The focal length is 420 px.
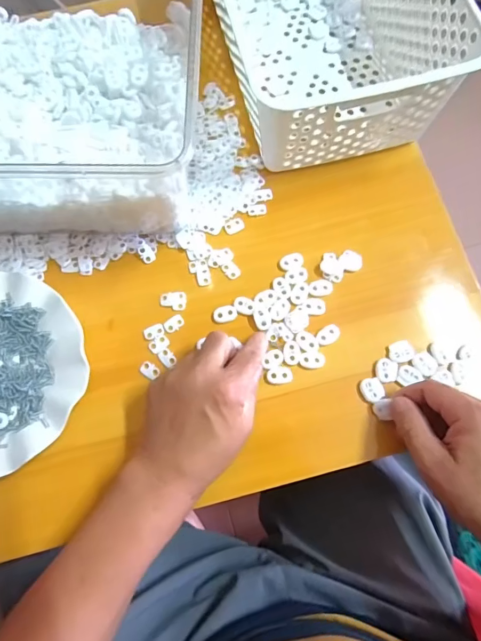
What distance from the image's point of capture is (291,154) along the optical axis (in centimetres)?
40.9

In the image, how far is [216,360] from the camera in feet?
1.080

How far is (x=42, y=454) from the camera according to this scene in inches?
14.37

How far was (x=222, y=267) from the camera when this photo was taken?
1.362 ft

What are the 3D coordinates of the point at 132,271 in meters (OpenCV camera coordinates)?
(-0.108, -0.049, 0.418)

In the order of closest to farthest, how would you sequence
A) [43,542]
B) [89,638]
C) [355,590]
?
[89,638] → [43,542] → [355,590]

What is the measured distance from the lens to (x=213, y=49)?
49.0 centimetres

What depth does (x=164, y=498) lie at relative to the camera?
306 millimetres

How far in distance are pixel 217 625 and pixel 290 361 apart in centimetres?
25.8

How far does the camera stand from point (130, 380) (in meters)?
0.397

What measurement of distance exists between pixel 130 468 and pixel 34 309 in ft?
0.593

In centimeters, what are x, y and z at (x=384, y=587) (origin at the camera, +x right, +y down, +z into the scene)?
(13.8, 25.7, 40.2)

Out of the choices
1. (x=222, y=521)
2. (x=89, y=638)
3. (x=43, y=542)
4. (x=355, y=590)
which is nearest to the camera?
(x=89, y=638)

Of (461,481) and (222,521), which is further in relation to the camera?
(222,521)

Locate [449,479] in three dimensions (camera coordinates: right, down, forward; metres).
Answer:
(0.150, 0.114, 0.300)

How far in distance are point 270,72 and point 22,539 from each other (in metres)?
0.530

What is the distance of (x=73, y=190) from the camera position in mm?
356

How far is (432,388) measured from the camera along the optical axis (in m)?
0.332

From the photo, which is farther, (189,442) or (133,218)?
(133,218)

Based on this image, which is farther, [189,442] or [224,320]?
[224,320]

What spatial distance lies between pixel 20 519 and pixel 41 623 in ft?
0.314

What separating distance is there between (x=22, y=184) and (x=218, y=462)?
285 mm

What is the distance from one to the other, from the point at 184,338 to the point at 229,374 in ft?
0.312
